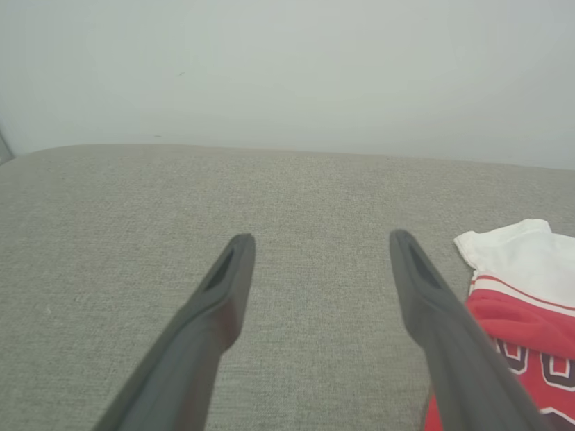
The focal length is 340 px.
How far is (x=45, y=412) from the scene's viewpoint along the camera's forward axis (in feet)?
0.625

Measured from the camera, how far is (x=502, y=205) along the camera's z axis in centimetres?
32.5

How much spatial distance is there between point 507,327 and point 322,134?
456mm

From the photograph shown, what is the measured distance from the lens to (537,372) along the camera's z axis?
18.4 centimetres

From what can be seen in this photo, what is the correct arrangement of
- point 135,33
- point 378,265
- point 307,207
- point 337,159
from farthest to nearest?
point 135,33 → point 337,159 → point 307,207 → point 378,265

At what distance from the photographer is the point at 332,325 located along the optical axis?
0.221 metres

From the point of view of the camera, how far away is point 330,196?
0.339 meters

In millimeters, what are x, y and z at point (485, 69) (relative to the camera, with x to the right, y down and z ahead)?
(309, -231, 493)

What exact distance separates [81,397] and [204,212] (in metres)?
0.165

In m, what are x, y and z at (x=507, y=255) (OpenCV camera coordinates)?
(0.171, 0.031, 0.244)

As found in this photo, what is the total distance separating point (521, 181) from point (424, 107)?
0.726 ft

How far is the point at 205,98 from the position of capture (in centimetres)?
57.6

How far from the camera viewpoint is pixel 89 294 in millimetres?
251

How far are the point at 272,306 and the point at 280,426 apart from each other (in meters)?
0.075

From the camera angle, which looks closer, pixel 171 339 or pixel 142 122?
pixel 171 339

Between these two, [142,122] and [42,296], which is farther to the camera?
[142,122]

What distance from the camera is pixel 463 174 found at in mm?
392

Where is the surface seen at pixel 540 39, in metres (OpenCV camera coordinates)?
(0.381, -0.269, 0.459)

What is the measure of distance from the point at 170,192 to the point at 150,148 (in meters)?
0.135

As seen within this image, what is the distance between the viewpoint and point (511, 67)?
1.596 feet

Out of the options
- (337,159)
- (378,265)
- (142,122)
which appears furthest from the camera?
(142,122)

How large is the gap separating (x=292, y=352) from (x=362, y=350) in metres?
0.043

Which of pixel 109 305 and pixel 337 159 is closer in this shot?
pixel 109 305
